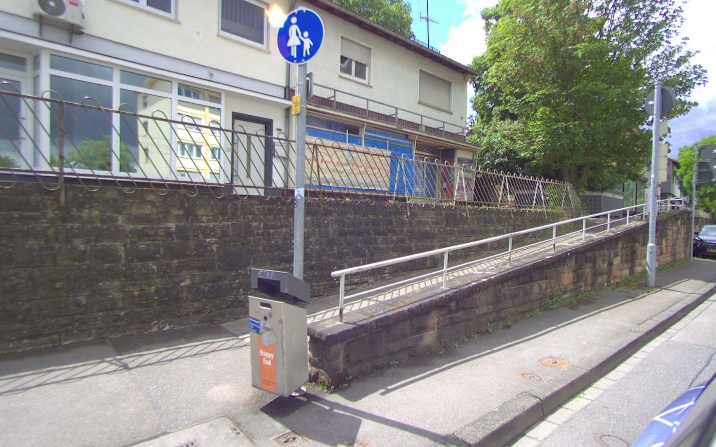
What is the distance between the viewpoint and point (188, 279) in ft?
15.7

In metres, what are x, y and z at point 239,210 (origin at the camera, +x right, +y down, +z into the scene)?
(-1.62, -0.18, 5.35)

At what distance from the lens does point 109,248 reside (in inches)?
168

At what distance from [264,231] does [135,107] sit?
2164 mm

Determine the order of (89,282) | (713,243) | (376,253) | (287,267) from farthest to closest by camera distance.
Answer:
(713,243)
(376,253)
(287,267)
(89,282)

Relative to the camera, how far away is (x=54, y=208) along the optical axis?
13.1 feet

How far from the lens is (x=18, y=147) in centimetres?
811

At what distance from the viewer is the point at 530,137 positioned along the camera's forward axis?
14.1 meters

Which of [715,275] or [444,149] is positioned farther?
[444,149]

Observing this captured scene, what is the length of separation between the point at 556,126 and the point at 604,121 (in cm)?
143

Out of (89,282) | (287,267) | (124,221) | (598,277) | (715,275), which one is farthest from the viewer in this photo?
(715,275)

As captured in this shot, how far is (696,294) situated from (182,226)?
366 inches

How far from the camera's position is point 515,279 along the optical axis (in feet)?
17.6

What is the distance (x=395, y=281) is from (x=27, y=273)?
488 cm

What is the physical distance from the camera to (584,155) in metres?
12.7

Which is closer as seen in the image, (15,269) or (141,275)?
(15,269)

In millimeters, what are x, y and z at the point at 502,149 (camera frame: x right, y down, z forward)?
(7794, -3846, 21382)

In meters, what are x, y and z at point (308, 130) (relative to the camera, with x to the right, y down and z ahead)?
(-0.39, -0.72, 3.13)

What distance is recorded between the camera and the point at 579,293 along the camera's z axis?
22.9 ft

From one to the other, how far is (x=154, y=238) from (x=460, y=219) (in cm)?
625

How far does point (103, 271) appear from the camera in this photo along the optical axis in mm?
4200

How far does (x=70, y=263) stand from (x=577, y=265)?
734 centimetres

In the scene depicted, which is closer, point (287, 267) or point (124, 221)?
point (124, 221)
